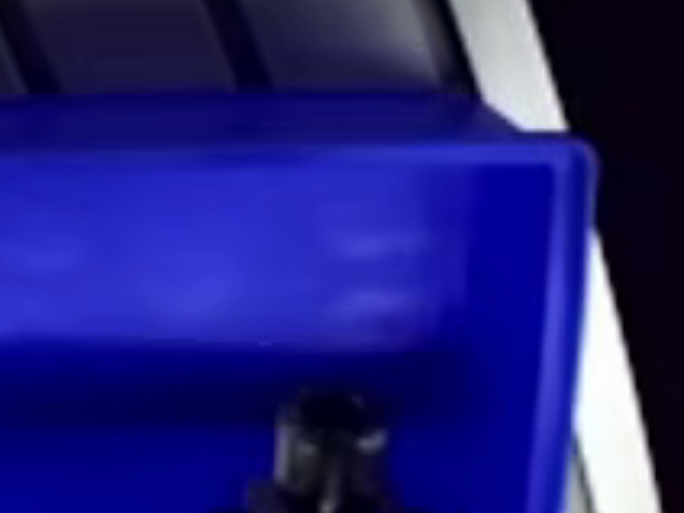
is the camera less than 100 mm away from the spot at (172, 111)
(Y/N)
N
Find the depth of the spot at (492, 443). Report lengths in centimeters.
30.1 cm
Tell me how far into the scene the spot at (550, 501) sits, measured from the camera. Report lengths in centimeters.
27.5 cm
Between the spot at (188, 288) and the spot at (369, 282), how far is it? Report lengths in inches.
1.9 in
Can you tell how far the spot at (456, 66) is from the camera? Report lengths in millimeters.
325 mm
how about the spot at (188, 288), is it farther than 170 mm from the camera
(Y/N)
Y
